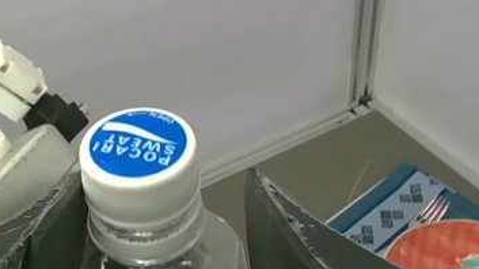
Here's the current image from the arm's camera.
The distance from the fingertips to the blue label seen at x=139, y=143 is 1.0in.
